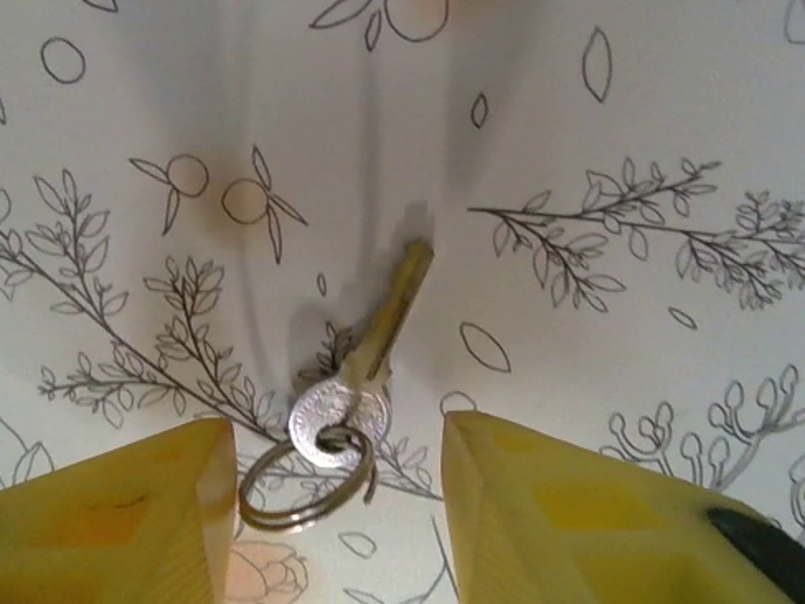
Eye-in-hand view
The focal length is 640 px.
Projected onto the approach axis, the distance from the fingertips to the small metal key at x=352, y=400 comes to 0.010 m.
